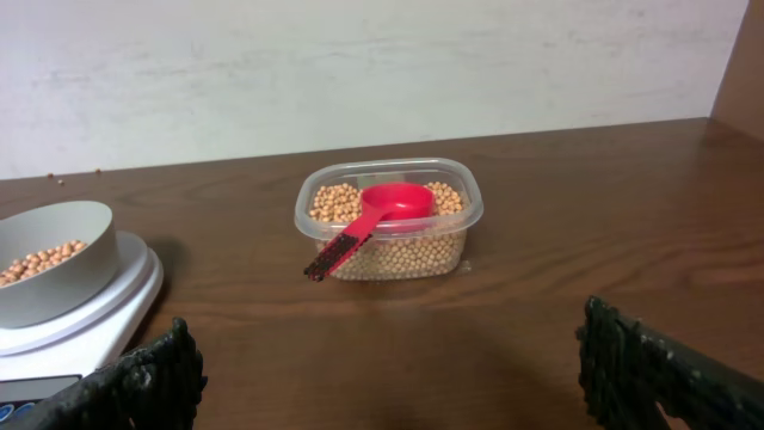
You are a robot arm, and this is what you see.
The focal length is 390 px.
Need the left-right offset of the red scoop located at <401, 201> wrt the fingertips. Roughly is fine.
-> Right by 19 mm.
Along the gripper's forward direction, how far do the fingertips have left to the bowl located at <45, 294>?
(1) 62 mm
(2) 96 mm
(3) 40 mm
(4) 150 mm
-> (4) 150 mm
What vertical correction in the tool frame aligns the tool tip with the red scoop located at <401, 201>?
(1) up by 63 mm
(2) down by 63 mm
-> (2) down by 63 mm
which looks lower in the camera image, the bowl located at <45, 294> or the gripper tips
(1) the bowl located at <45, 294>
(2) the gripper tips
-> (2) the gripper tips
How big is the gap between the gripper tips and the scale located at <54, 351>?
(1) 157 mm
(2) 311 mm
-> (2) 311 mm
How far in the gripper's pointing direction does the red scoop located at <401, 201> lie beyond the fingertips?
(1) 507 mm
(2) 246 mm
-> (2) 246 mm
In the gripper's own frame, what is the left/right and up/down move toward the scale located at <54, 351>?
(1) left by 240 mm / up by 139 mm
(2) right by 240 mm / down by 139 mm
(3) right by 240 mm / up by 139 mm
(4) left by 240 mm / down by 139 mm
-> (4) left by 240 mm / down by 139 mm
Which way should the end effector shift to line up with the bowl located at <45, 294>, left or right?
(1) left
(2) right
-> (1) left
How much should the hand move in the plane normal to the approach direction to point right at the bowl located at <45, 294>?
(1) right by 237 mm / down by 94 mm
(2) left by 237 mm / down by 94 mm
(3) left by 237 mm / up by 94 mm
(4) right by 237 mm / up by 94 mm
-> (2) left by 237 mm / down by 94 mm
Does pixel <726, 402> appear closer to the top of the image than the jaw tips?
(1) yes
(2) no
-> (2) no
